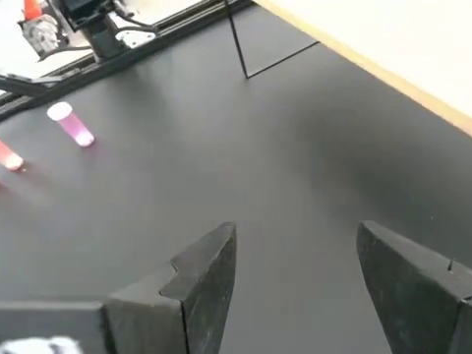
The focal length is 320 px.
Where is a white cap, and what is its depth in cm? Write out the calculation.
Location: (60, 109)
Edge pixels: (48, 116), (70, 105)
Span in the image = √((70 − 48)² + (116 − 105)²) = 25 px
Real span ≈ 3.2 cm
Distance = focal length × real span / span in the image = 320 × 3.2 / 25 = 41.0 cm
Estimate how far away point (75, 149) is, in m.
0.463
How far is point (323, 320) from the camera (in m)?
0.256
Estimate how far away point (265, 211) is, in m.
0.330
